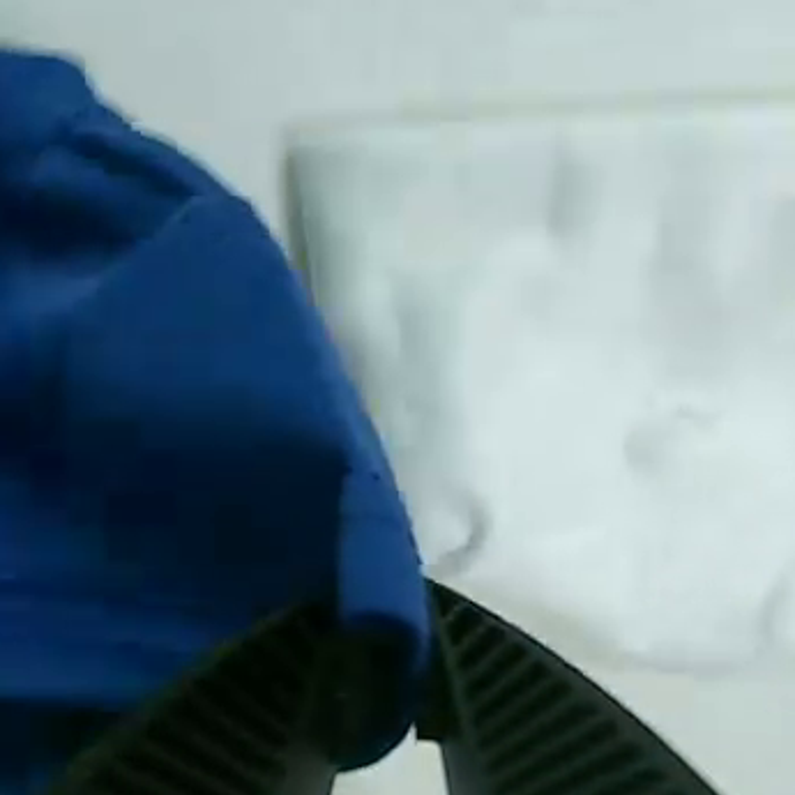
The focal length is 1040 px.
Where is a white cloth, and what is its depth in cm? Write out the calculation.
Position in the image: (648, 339)
Opposite edges: (631, 110), (663, 665)
Apparent span = √((663 − 631)² + (665 − 110)²) = 556 px
Real span ≈ 13.7 cm
Distance from the camera = focal length × real span / apparent span = 1040 × 13.7 / 556 = 25.6 cm
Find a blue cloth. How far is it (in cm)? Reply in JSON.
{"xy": [33, 429], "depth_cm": 19.4}
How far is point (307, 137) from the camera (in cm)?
25.9
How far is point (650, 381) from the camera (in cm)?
25.4
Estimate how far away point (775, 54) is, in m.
0.273
